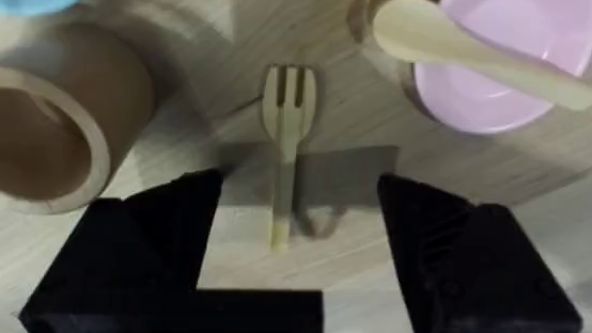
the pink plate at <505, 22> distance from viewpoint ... 0.17 meters
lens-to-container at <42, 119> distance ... 0.17 meters
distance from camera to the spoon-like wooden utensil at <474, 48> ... 0.16 meters
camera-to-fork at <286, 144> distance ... 0.20 meters
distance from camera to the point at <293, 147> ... 0.20 meters
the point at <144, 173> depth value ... 0.20 meters
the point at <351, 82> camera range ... 0.18 meters
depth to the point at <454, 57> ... 0.16 meters
